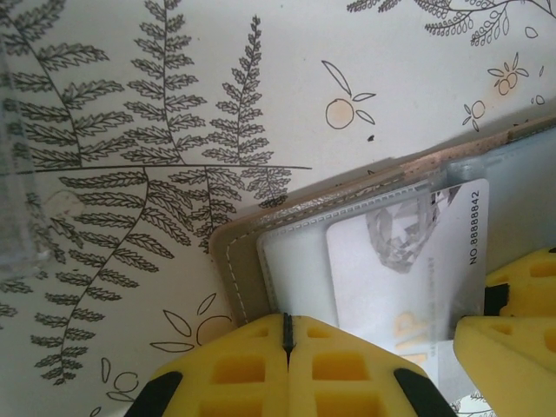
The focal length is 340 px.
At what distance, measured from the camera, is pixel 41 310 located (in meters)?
0.072

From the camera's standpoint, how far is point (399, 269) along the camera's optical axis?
10.1cm

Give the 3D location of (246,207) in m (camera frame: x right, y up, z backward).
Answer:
(-0.009, 0.000, -0.085)

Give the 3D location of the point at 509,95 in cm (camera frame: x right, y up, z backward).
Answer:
(7.7, 3.8, -11.2)

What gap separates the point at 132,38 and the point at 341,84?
0.163 ft

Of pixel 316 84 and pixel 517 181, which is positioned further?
pixel 517 181

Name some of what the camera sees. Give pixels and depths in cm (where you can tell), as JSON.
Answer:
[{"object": "clear sleeve", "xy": [408, 261]}, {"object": "card holder", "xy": [236, 261], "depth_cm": 8.7}]

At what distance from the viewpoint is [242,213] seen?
85 mm

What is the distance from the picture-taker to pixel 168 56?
7.0 centimetres

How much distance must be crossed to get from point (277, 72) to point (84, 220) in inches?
2.13

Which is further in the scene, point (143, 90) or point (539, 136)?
point (539, 136)

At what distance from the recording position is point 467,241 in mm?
106

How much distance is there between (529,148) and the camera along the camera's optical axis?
0.116 meters

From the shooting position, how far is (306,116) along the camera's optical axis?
0.280 ft

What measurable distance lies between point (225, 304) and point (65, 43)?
0.067 m

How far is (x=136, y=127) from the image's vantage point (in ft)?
0.232

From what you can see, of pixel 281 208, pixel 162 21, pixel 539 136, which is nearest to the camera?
pixel 162 21

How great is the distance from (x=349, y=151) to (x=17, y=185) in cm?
7.6
